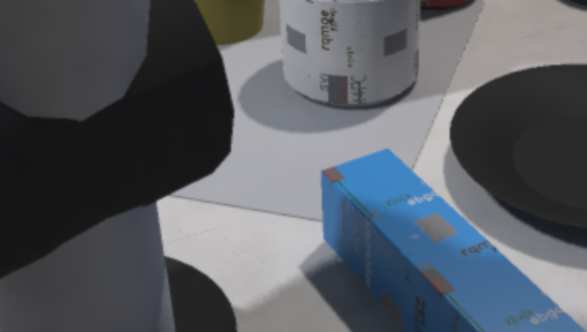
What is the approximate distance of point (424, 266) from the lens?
469mm

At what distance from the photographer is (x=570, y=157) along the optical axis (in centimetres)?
60.5

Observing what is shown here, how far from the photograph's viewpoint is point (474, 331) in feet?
1.425

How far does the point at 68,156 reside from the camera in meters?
0.356

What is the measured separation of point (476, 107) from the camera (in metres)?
0.630

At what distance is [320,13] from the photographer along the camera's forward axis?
628mm

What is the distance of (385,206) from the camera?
506mm

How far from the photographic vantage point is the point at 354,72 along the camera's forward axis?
646 millimetres

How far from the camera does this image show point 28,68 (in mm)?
332
